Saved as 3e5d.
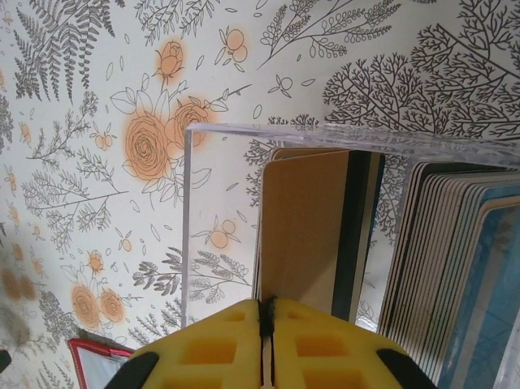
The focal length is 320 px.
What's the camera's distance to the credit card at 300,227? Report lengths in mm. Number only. 96
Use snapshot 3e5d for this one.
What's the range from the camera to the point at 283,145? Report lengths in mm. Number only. 154
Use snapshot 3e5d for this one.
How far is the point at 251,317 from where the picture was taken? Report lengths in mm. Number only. 77
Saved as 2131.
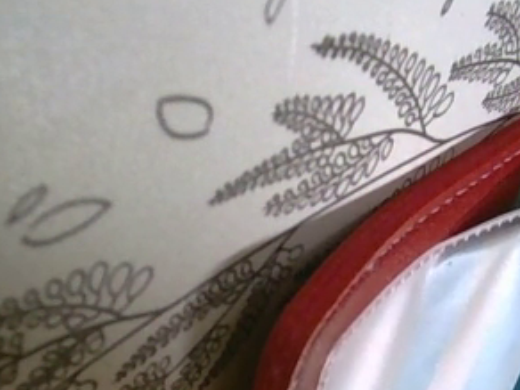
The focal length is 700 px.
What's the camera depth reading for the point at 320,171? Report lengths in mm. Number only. 64
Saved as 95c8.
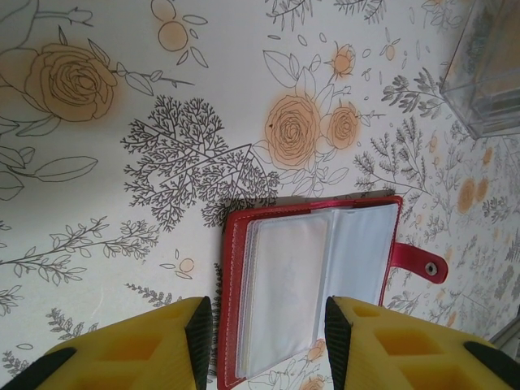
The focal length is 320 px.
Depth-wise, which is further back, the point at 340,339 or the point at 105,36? point at 105,36
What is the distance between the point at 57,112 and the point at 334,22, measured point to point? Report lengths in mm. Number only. 148
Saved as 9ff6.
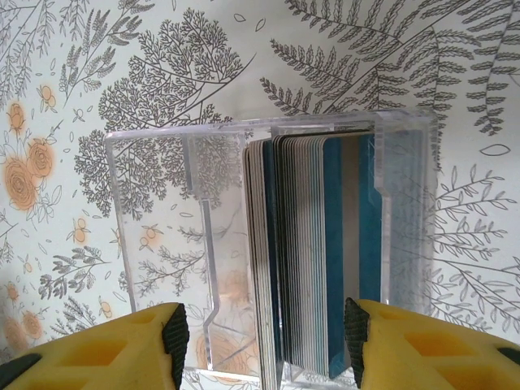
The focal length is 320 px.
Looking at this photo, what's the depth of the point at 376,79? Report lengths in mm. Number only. 136
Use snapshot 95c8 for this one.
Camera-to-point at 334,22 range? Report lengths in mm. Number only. 178
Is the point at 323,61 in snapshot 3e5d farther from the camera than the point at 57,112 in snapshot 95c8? yes
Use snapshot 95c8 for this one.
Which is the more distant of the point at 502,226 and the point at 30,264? point at 502,226
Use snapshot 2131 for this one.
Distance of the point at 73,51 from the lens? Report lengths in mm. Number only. 37
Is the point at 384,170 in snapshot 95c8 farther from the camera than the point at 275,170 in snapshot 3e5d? yes
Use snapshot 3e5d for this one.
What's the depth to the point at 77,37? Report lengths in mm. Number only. 218
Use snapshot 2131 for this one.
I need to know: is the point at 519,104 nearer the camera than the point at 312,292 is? no
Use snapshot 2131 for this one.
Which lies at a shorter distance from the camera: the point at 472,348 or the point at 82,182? point at 82,182
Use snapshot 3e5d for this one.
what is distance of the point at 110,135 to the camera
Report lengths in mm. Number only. 219
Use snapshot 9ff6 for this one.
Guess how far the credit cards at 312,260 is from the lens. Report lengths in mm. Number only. 116
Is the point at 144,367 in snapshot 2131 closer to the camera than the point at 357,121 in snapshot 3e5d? yes
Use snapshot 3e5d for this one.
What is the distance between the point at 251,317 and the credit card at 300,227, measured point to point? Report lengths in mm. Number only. 31
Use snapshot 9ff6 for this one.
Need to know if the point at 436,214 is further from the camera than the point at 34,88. no
